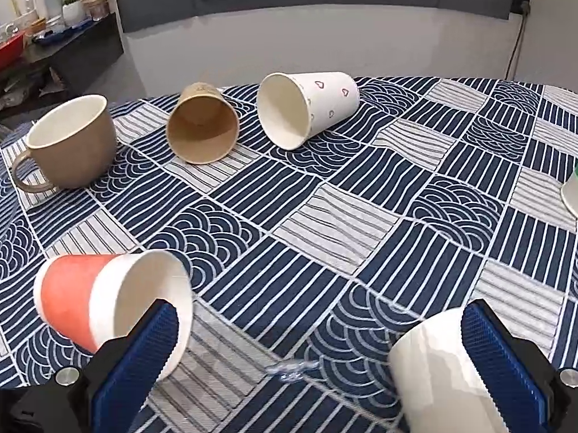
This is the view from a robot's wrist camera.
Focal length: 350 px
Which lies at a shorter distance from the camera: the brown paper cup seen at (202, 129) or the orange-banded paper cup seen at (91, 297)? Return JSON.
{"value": "orange-banded paper cup"}

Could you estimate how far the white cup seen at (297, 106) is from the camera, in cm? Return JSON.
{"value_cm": 32.7}

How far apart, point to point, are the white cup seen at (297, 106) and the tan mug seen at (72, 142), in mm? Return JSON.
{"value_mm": 221}

